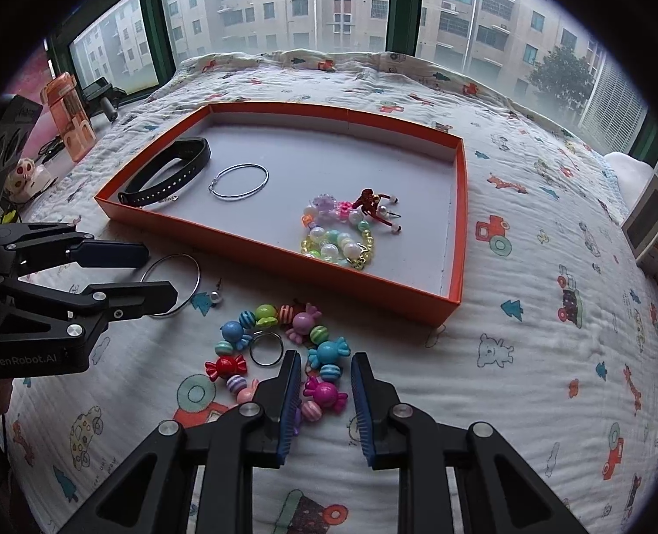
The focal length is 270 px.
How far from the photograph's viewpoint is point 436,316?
5.10 inches

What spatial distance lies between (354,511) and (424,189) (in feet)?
0.74

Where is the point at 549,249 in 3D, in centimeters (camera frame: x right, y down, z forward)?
(19.7, -2.1, 17.9)

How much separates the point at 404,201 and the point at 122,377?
233 mm

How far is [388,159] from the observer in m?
0.23

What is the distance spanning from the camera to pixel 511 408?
0.357 feet

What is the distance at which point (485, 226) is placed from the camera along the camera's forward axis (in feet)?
0.62

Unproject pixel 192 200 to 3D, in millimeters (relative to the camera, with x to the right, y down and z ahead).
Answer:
(-116, -59, 203)

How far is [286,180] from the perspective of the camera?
21.3 centimetres

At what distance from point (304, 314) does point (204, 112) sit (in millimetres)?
303

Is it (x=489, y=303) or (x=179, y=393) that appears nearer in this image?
(x=179, y=393)

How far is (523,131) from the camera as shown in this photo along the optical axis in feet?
1.04

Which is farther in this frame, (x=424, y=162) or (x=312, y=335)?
(x=424, y=162)

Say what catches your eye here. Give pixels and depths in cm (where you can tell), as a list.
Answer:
- black band (170, 175)
- orange tray (279, 266): 14.7 cm
- candy-bead bracelet (279, 349)
- silver hoop (240, 182)
- orange packet (70, 114)
- pastel bead bracelet (340, 240)

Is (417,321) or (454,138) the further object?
(454,138)

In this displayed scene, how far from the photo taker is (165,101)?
0.41 meters

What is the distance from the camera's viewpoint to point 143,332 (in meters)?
0.13
